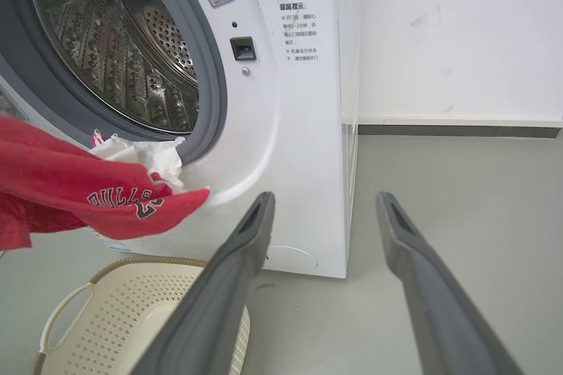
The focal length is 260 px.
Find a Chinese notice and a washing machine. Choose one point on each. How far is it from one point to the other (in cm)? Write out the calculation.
Chinese notice: at (298, 16), depth ≈ 22.0 cm
Washing machine: at (226, 73), depth ≈ 28.9 cm
Offset across the image ≈ 8.9 cm
Depth offset = 28.9 − 22.0 = 6.9 cm
Total distance = √(offset across the image² + depth offset²) = √(8.9² + 6.9²) = 11.3 cm
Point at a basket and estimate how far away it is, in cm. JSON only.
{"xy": [138, 288], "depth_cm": 52.1}
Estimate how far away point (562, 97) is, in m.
0.767
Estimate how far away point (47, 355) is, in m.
0.369
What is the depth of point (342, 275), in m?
0.549
